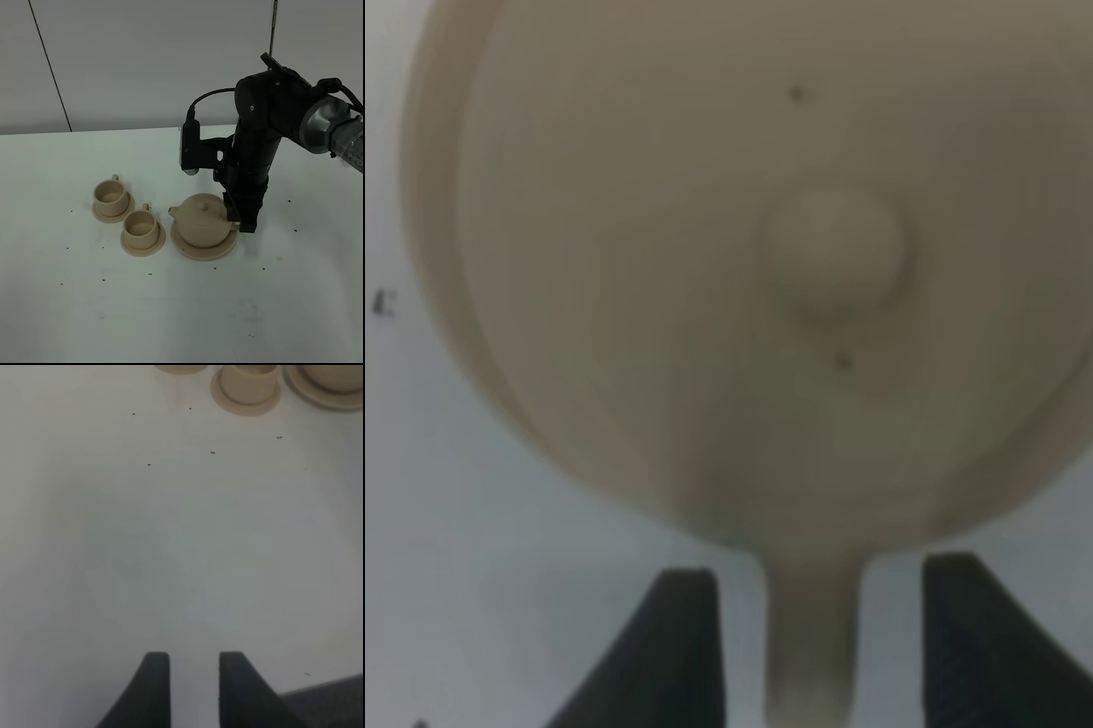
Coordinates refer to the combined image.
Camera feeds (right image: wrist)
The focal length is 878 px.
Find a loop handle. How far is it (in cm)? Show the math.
Location: (812, 663)
Opposite edges: (768, 650), (857, 650)
Size in the image = 857 - 768 = 89 px
True size ≈ 1.6 cm
Distance = focal length · true size / size in the image = 878 · 1.6 / 89 = 15.8 cm
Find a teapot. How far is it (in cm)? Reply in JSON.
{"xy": [795, 214], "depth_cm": 13.0}
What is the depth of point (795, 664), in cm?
15.1
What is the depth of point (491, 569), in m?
0.148
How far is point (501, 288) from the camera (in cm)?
13.2
